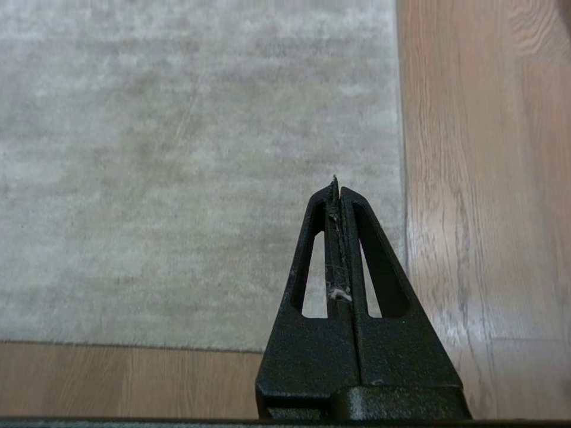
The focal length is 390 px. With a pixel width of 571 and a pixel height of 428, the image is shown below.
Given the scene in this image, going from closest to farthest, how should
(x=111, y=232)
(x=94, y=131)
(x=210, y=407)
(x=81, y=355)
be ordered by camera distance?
(x=210, y=407) → (x=81, y=355) → (x=111, y=232) → (x=94, y=131)

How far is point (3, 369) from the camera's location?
0.702 meters

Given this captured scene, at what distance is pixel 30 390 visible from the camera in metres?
0.686

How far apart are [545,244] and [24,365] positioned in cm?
97.3

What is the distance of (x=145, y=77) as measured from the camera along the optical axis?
874mm

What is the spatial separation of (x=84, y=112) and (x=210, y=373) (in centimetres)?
60.4

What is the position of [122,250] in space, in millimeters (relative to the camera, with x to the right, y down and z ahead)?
(-307, 70, 746)

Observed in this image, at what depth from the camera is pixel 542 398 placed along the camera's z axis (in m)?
0.612

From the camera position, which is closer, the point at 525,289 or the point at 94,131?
the point at 525,289

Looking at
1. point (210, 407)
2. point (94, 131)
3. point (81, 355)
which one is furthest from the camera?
point (94, 131)

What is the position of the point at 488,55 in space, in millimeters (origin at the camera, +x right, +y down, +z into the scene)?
(457, -358, 850)

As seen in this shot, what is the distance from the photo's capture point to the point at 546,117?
0.787m

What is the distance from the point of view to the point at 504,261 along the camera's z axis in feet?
2.269

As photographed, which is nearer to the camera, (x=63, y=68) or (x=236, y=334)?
(x=236, y=334)

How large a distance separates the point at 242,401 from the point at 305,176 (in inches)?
16.57

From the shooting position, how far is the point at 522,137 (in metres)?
0.775

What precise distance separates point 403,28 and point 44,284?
3.044 ft

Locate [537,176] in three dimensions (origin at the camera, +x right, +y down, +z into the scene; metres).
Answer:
(0.503, -0.074, 0.743)

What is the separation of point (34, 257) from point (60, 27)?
552 mm

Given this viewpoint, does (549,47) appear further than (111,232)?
Yes

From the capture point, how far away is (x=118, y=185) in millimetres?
790

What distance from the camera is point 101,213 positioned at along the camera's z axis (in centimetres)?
77.3

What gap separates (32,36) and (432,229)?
3.254 feet
